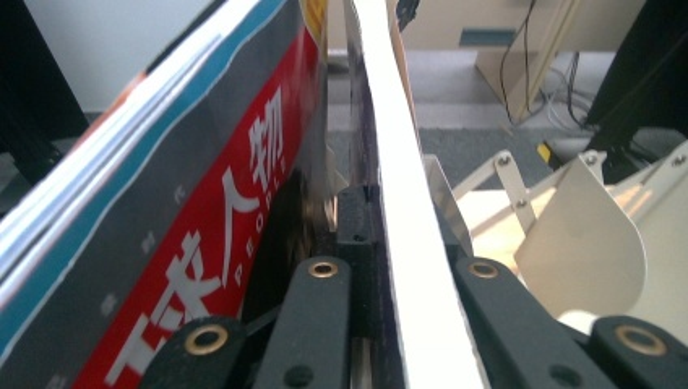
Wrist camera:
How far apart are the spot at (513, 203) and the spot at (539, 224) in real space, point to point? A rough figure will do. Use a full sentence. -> From the spot at (513, 203) to the spot at (539, 224) it is 4 centimetres.
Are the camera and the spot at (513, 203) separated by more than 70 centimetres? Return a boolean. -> False
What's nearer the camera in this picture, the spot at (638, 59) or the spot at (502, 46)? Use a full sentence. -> Of the spot at (638, 59) and the spot at (502, 46), nearest the camera position is the spot at (638, 59).
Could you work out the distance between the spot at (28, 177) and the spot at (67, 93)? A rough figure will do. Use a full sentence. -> The spot at (28, 177) and the spot at (67, 93) are 36 centimetres apart.
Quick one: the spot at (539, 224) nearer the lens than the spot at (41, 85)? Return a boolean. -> True
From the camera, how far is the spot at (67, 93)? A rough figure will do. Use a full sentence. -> The image puts the spot at (67, 93) at a depth of 113 centimetres.
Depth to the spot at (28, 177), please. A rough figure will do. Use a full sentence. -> The z-distance from the camera to the spot at (28, 177) is 123 centimetres.
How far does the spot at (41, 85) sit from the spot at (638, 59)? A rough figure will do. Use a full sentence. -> A string stretched from the spot at (638, 59) to the spot at (41, 85) would measure 193 centimetres.
